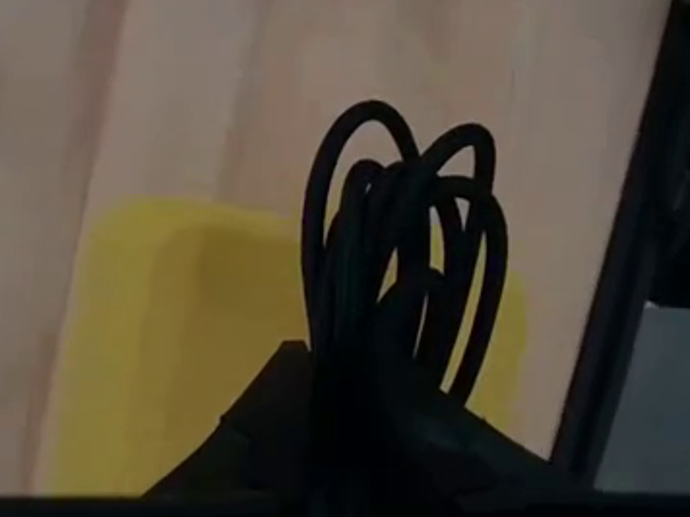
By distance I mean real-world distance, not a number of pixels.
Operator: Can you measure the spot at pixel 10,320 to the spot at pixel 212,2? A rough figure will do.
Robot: The real-world distance between the spot at pixel 10,320 and the spot at pixel 212,2 is approximately 14 cm.
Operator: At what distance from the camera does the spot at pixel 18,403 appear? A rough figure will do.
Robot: From the viewpoint of this photo, the spot at pixel 18,403 is 23 cm away.
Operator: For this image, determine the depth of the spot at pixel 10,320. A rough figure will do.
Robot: The spot at pixel 10,320 is at a depth of 23 cm.
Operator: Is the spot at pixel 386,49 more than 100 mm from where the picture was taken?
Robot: Yes
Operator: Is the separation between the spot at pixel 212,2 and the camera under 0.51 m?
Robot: Yes
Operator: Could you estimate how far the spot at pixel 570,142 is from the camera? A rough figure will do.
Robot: In camera coordinates, the spot at pixel 570,142 has a depth of 25 cm.
